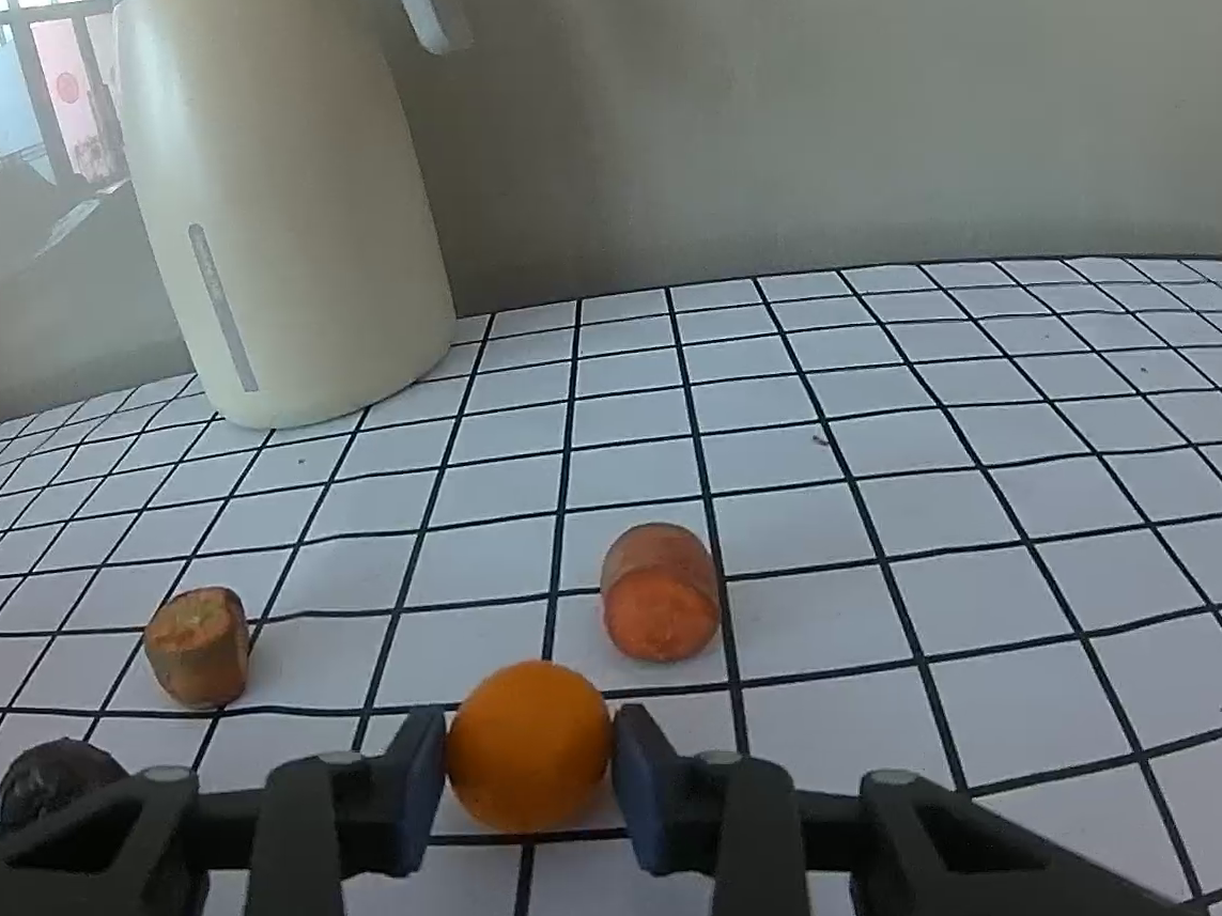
Q: In the OpenGL convention, where the camera looks down the negative z axis, which object has a z value nearer to zero, the orange fruit near x=527, y=739 or the cream thermos jug?
A: The orange fruit.
Q: In a list sorted by increasing x-coordinate, would an object exactly at the image centre come after or before the cream thermos jug?
A: After.
Q: Which way, left or right, would the cream thermos jug travel in the picture if someone kicked it straight at the orange fruit near x=527, y=739?
A: Right.
Q: To focus on the cream thermos jug instead of the orange fruit near x=527, y=739, should a photographer set the lens farther or nearer?
A: Farther.
